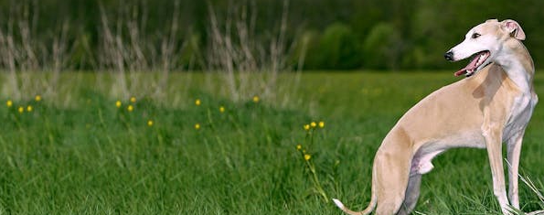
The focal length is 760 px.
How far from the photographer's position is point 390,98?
18.3 meters

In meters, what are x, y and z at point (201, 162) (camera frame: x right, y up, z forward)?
(-0.67, -0.52, 7.19)

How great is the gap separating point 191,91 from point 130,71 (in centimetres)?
102

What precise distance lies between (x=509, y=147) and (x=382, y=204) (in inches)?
35.3

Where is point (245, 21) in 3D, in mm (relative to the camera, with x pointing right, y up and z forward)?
(-385, 1246, 10985)

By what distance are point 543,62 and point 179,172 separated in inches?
1646

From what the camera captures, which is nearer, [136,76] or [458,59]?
[458,59]

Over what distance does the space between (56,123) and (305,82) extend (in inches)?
640

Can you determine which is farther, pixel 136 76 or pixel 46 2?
pixel 46 2

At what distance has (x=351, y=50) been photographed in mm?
49145

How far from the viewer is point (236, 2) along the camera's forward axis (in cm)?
1173

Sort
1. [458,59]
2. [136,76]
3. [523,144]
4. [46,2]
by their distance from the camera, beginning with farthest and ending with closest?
[46,2]
[136,76]
[523,144]
[458,59]

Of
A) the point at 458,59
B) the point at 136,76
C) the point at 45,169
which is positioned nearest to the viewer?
the point at 458,59

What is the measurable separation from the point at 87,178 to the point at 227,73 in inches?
179

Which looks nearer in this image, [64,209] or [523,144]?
[64,209]

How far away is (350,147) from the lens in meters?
7.78

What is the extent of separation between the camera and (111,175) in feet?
23.0

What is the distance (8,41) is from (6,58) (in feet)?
1.44

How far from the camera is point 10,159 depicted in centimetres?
736

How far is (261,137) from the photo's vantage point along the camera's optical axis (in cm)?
815

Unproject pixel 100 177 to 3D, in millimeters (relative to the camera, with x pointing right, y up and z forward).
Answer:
(-1593, -652, 6988)

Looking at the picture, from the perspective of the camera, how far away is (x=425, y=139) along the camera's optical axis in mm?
4519

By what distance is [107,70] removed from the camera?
1198 centimetres
